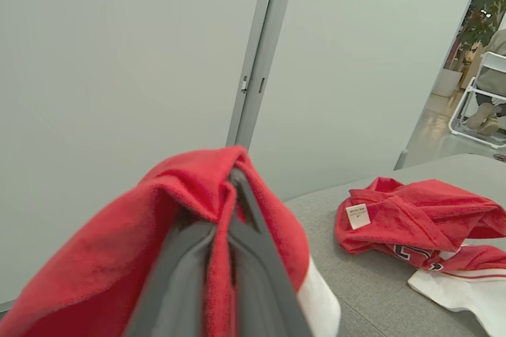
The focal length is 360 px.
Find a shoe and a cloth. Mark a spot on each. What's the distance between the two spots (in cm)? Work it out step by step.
Shoe: at (476, 121), depth ≈ 311.2 cm
Cloth: at (425, 213), depth ≈ 43.1 cm
Difference in the image plane ≈ 218.3 cm
Depth difference = 311.2 − 43.1 = 268.1 cm
Straight-line distance = √(difference in the image plane² + depth difference²) = √(218.3² + 268.1²) = 345.7 cm
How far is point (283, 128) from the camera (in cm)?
90.5
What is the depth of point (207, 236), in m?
0.081
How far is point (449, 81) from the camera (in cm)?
455.7
